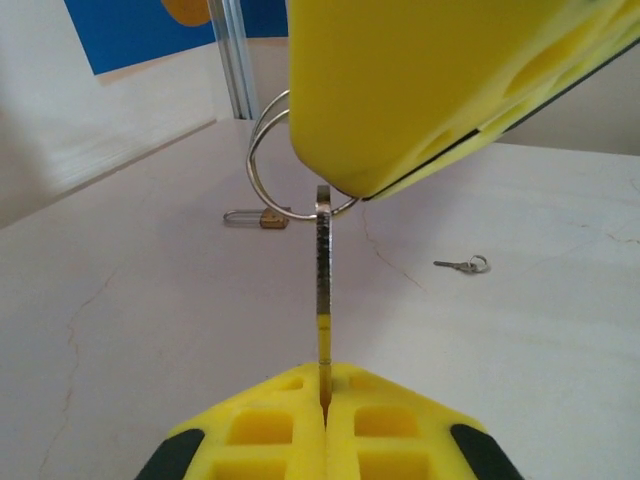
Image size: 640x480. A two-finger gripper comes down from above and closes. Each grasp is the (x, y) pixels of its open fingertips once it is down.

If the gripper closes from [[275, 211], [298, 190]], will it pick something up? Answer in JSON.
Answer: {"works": false, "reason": "misses"}

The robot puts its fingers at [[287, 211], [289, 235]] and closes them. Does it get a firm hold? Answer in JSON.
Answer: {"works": true}

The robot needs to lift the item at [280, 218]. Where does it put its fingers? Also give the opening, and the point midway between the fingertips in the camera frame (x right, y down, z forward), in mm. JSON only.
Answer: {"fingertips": [[268, 238], [301, 209]], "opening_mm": 58, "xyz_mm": [-35, -16, 398]}

